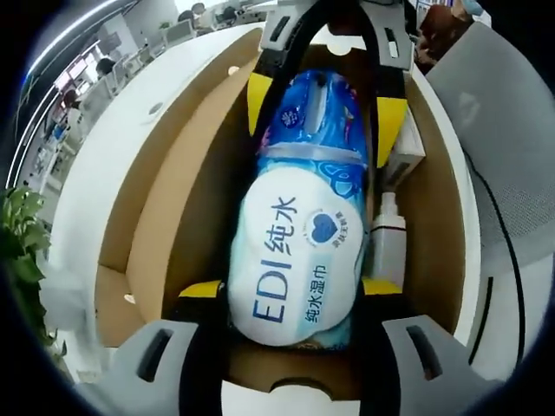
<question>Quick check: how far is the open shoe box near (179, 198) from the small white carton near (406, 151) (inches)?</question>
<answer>6.3 in or so.</answer>
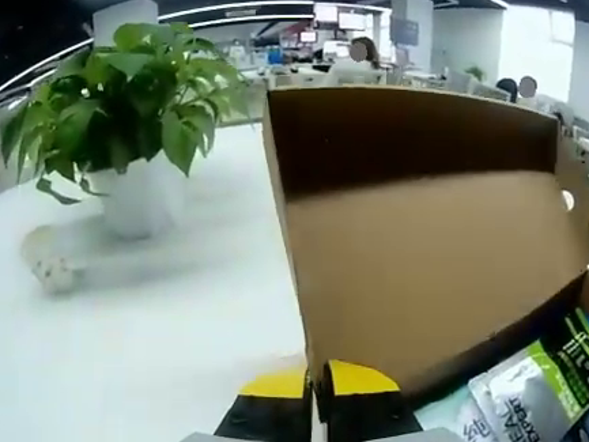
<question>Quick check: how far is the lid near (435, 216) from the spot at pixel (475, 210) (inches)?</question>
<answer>1.7 in or so.</answer>
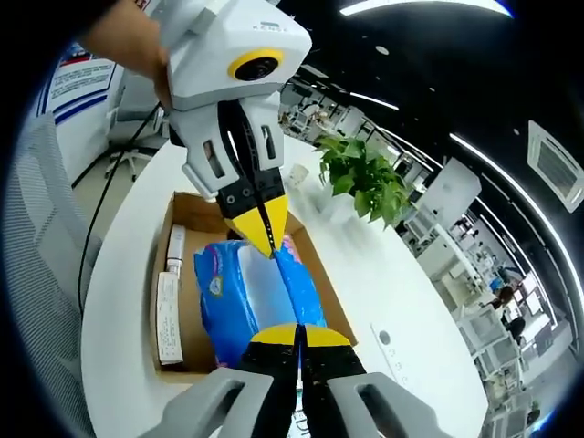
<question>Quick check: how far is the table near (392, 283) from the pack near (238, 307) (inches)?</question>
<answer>23.6 in or so.</answer>
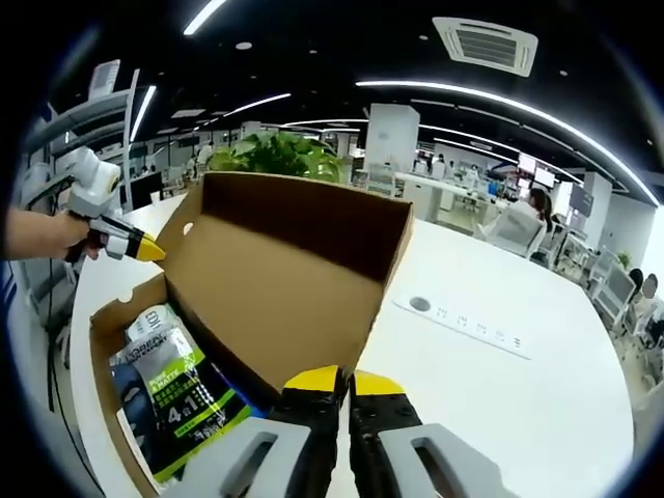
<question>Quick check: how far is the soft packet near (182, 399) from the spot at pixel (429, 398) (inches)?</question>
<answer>10.5 in or so.</answer>
